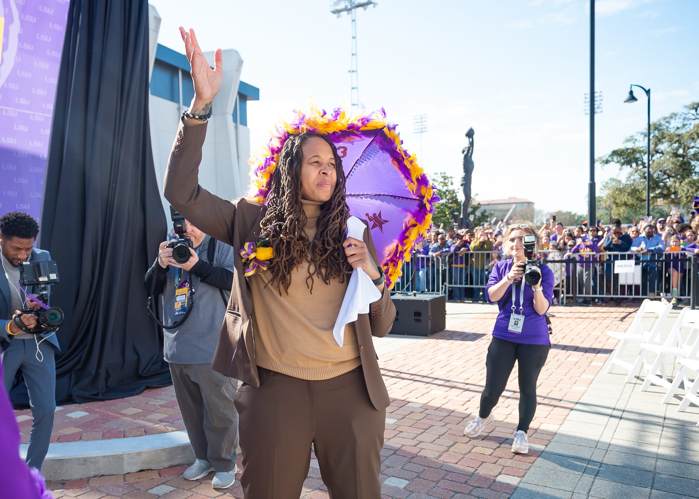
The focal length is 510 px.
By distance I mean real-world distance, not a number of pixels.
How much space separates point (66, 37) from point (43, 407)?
14.1ft

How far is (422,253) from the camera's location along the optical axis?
46.3 ft

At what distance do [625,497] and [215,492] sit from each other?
8.91ft

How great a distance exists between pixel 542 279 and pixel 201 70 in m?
3.18

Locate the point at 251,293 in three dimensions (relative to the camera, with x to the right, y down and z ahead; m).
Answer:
(-0.40, 0.18, 2.10)

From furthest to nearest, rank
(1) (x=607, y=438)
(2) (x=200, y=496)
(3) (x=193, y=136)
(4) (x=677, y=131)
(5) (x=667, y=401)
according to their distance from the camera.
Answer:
(4) (x=677, y=131) → (5) (x=667, y=401) → (1) (x=607, y=438) → (2) (x=200, y=496) → (3) (x=193, y=136)

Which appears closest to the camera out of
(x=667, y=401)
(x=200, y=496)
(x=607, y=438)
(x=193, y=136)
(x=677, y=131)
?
(x=193, y=136)

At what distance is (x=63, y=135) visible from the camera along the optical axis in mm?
5770

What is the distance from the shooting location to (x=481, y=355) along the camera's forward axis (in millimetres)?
7719

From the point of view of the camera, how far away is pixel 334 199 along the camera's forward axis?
2215 mm

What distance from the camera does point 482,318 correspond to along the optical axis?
11.1 meters

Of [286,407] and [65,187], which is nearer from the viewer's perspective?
[286,407]

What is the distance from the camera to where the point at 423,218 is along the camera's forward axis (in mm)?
2961

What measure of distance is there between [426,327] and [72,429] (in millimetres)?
6101

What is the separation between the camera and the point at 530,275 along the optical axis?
3.75 metres

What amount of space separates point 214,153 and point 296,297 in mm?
21804

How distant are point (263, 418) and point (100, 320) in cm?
442

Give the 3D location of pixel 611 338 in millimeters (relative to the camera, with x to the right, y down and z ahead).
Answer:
(4468, 1511, 8711)

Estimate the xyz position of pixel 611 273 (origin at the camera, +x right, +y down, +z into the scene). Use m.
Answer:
(6.25, 0.58, 12.20)

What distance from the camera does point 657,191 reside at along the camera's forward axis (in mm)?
35500

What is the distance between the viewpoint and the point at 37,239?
18.9ft

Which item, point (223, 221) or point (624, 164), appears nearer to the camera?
point (223, 221)

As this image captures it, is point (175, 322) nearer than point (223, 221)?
No
